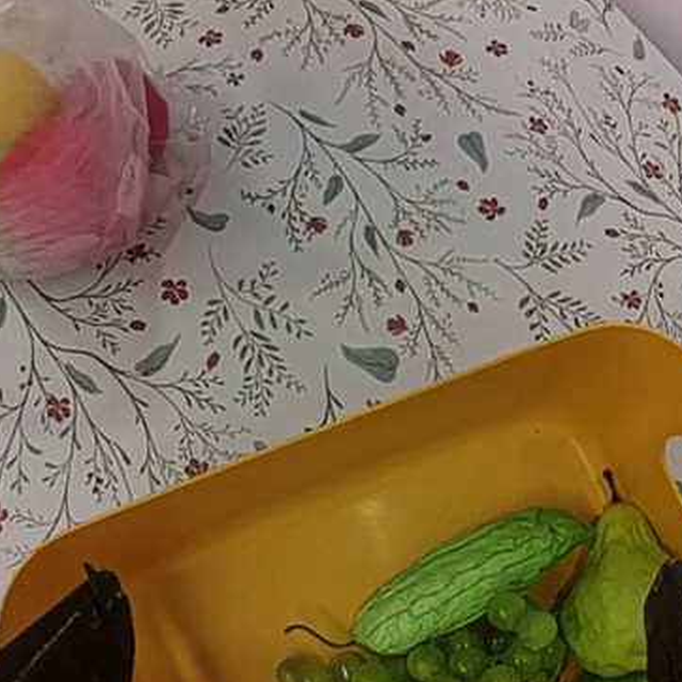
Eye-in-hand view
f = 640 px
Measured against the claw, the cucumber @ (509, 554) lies right.
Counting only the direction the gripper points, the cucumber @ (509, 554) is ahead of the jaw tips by 13 centimeters.
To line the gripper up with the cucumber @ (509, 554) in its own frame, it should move 6 centimeters right and 15 centimeters down.
